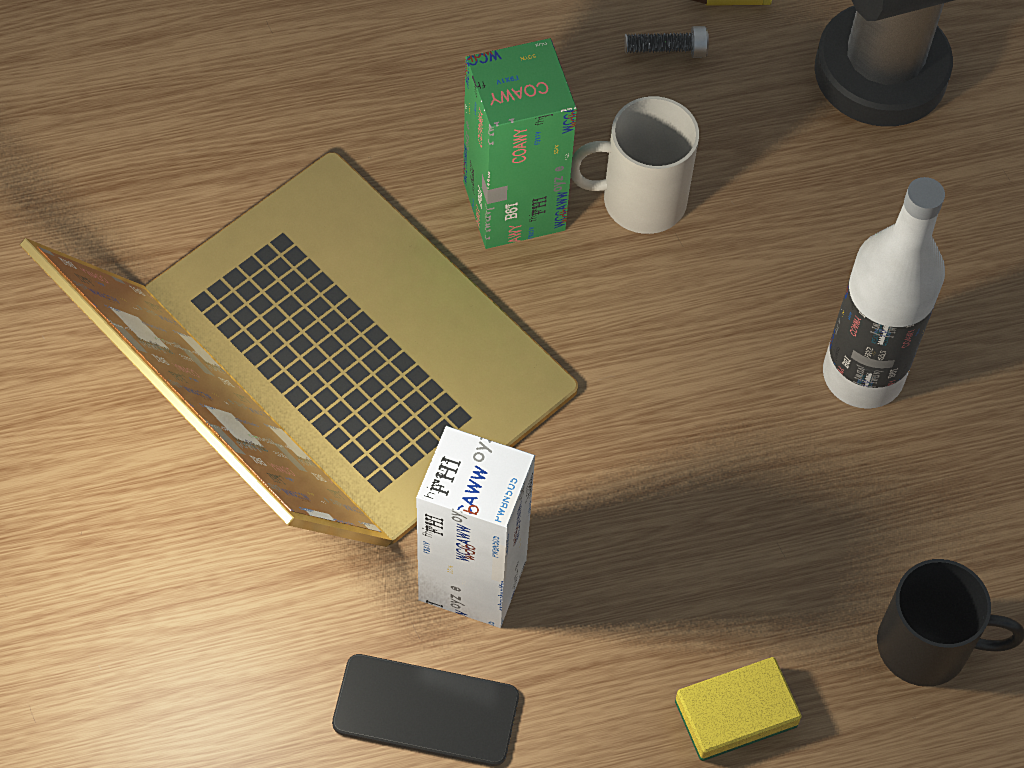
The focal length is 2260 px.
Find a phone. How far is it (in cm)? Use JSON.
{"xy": [426, 709], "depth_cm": 190.2}
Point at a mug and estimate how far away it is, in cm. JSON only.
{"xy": [639, 184], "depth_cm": 207.1}
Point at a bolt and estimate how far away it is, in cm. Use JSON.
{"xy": [670, 42], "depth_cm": 222.2}
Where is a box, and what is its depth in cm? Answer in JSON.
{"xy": [473, 525], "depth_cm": 178.2}
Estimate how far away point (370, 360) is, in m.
2.054
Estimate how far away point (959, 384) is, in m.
2.074
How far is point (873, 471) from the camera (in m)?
2.029
